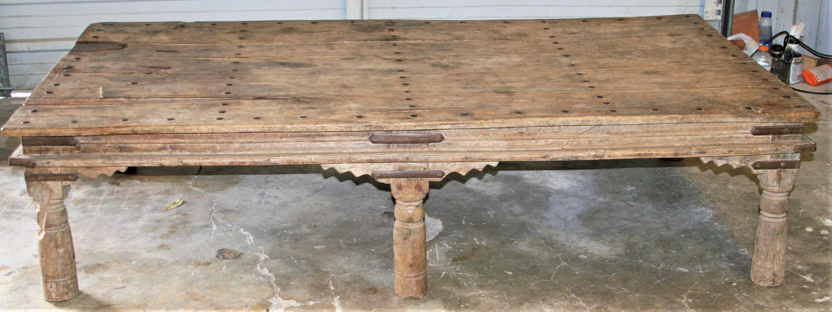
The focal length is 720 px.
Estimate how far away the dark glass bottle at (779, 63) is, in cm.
593.0
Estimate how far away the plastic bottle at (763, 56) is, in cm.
578.9
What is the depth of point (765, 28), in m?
6.07
